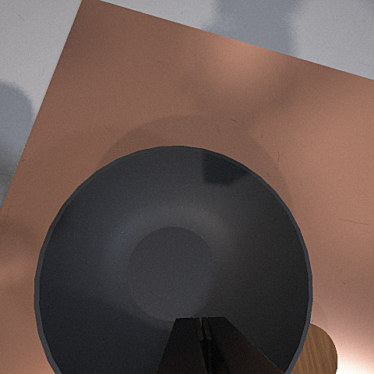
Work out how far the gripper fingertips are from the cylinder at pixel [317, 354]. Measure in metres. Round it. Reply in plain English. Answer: The fingertips are 0.17 m from the cylinder at pixel [317, 354].
